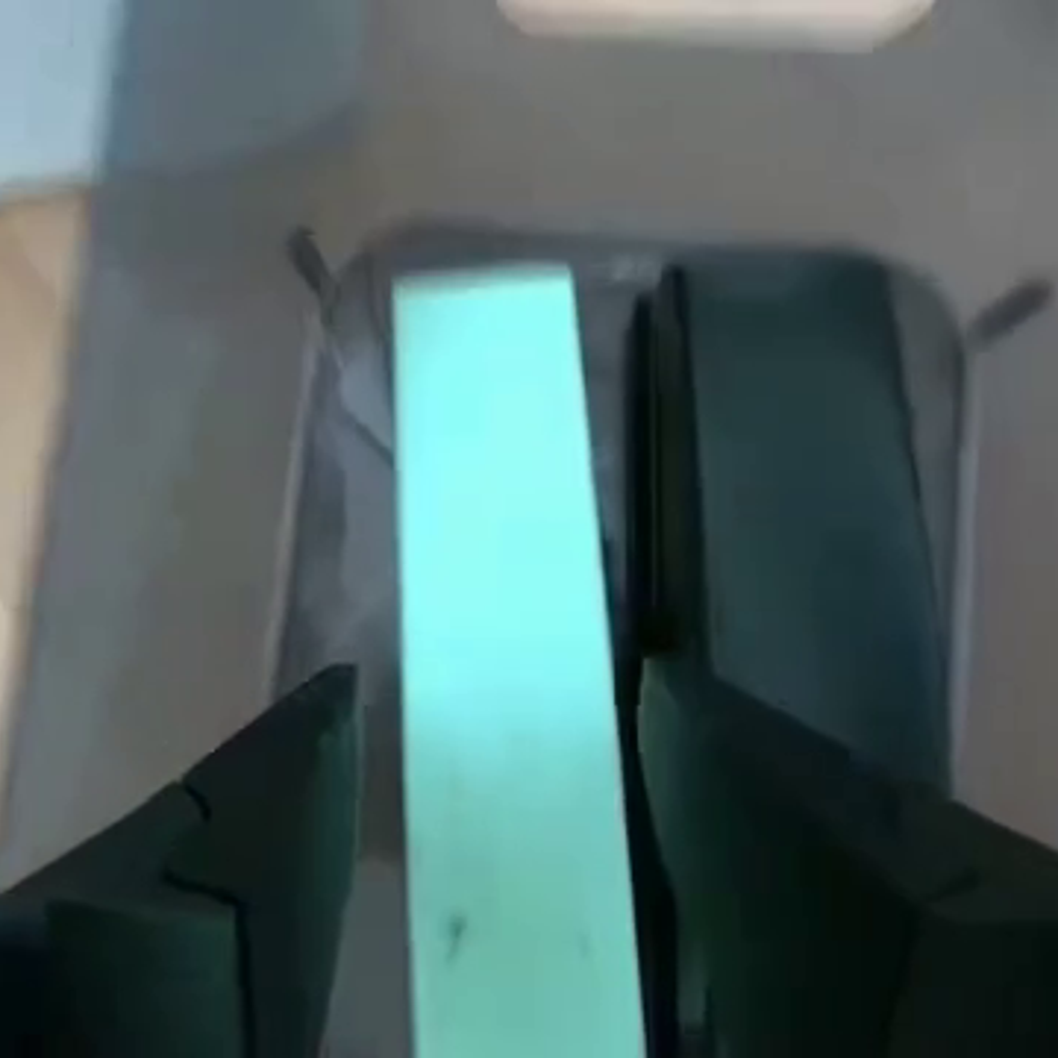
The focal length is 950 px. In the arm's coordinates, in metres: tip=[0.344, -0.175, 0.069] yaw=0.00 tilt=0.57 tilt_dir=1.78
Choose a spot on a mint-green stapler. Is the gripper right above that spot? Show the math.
Mint-green stapler: at (486, 648)
Going straight down, the gripper lands at: (501, 698)
Gap right in the picture ≈ -0.002 m
Gap up in the picture ≈ 0.007 m
Picture right, in the arm's axes = (cos(yaw), sin(yaw)) = (cos(0.00), sin(0.00)) = (1.000, 0.000)
Picture up, in the arm's axes = (-sin(yaw), cos(yaw)) = (0.000, 1.000)
Move = gap right · picture right + gap up · picture up = -0.002 · (1.000, 0.000) + 0.007 · (0.000, 1.000) = (-0.002, 0.007) m
New position = tip + move = (0.344, -0.175) + (-0.002, 0.007) = (0.342, -0.168) m
Length of the move = √((-0.002)² + 0.007²) = 0.007 m
Lined up (within 0.02 m)? 0.007 < 0.02, so yes
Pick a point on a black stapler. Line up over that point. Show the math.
Black stapler: at (800, 501)
Going straight down, the gripper lands at: (501, 698)
Gap right in the picture ≈ 0.039 m
Gap up in the picture ≈ 0.026 m
Picture right, in the arm's axes = (cos(yaw), sin(yaw)) = (cos(0.00), sin(0.00)) = (1.000, 0.000)
Picture up, in the arm's axes = (-sin(yaw), cos(yaw)) = (0.000, 1.000)
Move = gap right · picture right + gap up · picture up = 0.039 · (1.000, 0.000) + 0.026 · (0.000, 1.000) = (0.039, 0.026) m
New position = tip + move = (0.344, -0.175) + (0.039, 0.026) = (0.383, -0.149) m
Length of the move = √(0.039² + 0.026²) = 0.047 m
Lined up before the move (within 0.02 m)? 0.047 ≥ 0.02, so no
